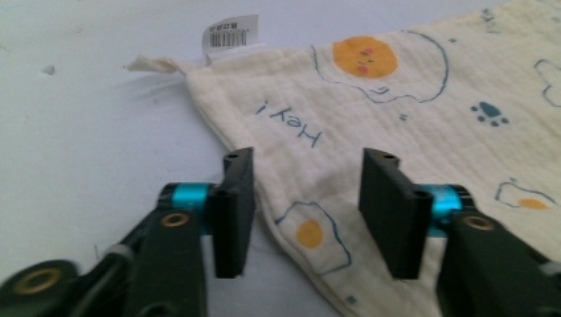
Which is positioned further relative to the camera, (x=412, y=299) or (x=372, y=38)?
(x=372, y=38)

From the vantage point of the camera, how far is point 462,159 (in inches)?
4.38

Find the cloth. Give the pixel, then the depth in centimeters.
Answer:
[409, 112], 12.6 centimeters

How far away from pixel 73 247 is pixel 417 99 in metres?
0.150

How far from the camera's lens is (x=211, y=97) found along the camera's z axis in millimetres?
116

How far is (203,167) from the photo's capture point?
11.5 centimetres

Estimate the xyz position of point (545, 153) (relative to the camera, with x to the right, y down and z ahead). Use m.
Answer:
(0.114, -0.001, 0.122)

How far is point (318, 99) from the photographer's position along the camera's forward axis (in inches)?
4.82

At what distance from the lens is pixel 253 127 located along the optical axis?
0.356 feet

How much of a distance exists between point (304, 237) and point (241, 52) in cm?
9.7

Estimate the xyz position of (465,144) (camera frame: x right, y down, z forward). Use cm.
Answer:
(7.5, -0.5, 11.5)

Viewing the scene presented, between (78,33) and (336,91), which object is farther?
(78,33)

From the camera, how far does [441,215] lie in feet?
0.239

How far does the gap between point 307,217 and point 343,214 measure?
12 mm

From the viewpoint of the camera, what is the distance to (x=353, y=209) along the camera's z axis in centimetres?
9.4

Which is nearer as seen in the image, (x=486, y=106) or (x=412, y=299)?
(x=412, y=299)

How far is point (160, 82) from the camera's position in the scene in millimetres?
138

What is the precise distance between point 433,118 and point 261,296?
10.1cm
